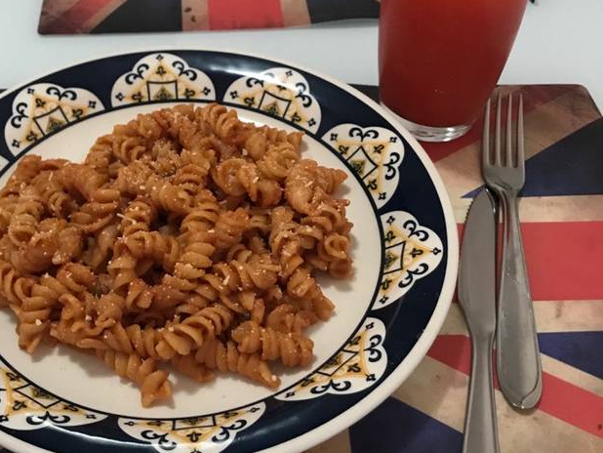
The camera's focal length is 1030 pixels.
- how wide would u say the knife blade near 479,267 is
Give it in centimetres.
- approx. 1.6 cm
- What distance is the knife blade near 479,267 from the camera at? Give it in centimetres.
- approx. 49.2 cm
